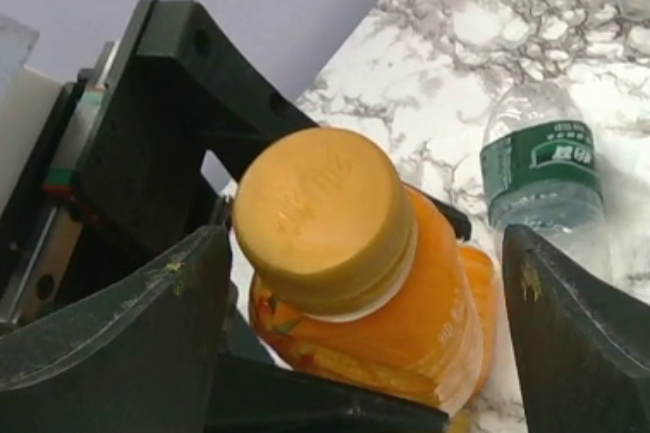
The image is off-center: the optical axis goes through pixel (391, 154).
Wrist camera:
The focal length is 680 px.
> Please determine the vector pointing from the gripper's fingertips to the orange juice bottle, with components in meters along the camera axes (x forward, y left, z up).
(0.003, 0.001, -0.011)
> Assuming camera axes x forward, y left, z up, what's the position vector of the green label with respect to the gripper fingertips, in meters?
(0.276, -0.105, 0.021)
